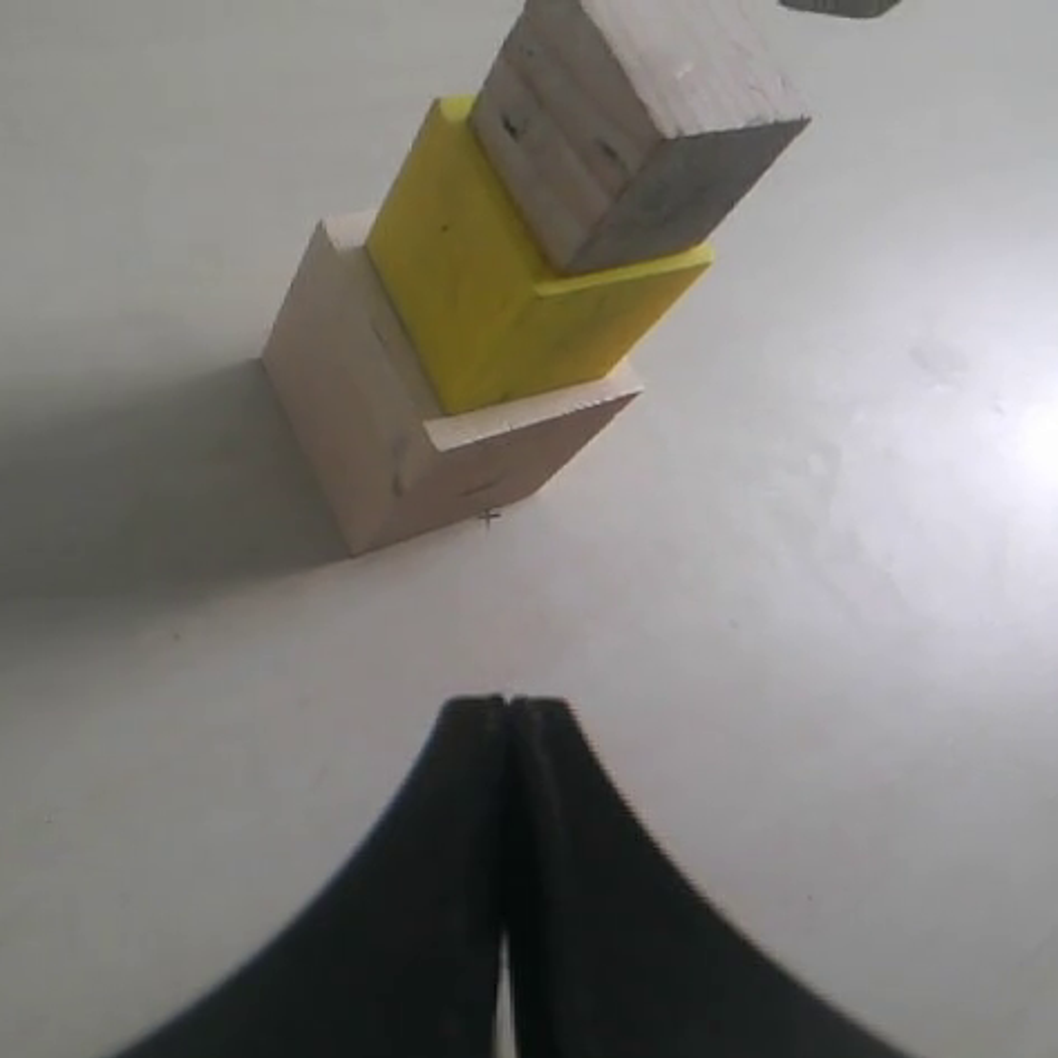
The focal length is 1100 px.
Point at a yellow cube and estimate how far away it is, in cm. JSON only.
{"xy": [506, 329], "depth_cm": 27.7}
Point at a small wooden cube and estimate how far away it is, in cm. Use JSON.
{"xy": [403, 470], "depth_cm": 32.1}
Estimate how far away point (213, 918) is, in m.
0.306
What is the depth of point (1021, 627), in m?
0.487
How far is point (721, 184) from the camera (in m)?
0.262
